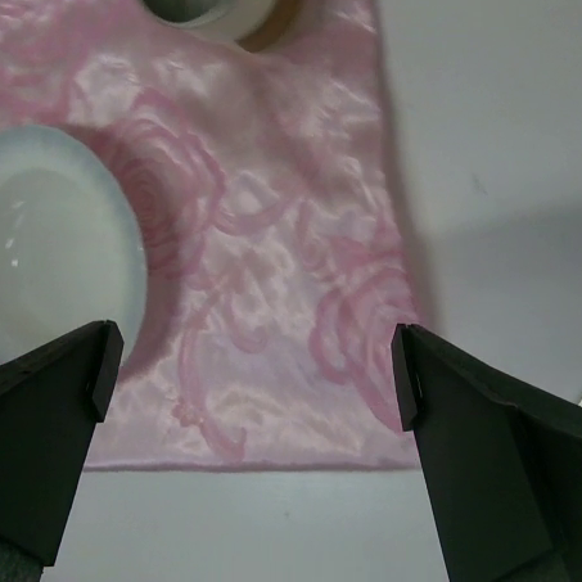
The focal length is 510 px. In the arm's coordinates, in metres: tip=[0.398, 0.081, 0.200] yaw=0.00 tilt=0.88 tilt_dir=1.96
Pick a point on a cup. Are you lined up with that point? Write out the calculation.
Cup: pixel (238, 4)
Going straight down, the gripper lands at: (383, 282)
Offset right in the picture ≈ -0.059 m
Offset up in the picture ≈ 0.143 m
Picture right, in the arm's axes = (cos(yaw), sin(yaw)) = (cos(0.00), sin(0.00)) = (1.000, 0.000)
Picture up, in the arm's axes = (-sin(yaw), cos(yaw)) = (0.000, 1.000)
Move = offset right · picture right + offset up · picture up = -0.059 · (1.000, 0.000) + 0.143 · (0.000, 1.000) = (-0.059, 0.143) m
Target = tip + move = (0.398, 0.081) + (-0.059, 0.143) = (0.339, 0.224) m
Length of the move = √((-0.059)² + 0.143²) = 0.155 m
Lined up (within 0.02 m)? 0.155 ≥ 0.02, so no
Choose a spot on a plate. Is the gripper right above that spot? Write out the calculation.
Plate: pixel (44, 253)
Going straight down, the gripper lands at: (383, 282)
Offset right in the picture ≈ -0.278 m
Offset up in the picture ≈ 0.012 m
Picture right, in the arm's axes = (cos(yaw), sin(yaw)) = (cos(0.00), sin(0.00)) = (1.000, 0.000)
Picture up, in the arm's axes = (-sin(yaw), cos(yaw)) = (0.000, 1.000)
Move = offset right · picture right + offset up · picture up = -0.278 · (1.000, 0.000) + 0.012 · (0.000, 1.000) = (-0.278, 0.012) m
Target = tip + move = (0.398, 0.081) + (-0.278, 0.012) = (0.120, 0.093) m
Length of the move = √((-0.278)² + 0.012²) = 0.278 m
Lined up (within 0.02 m)? 0.278 ≥ 0.02, so no
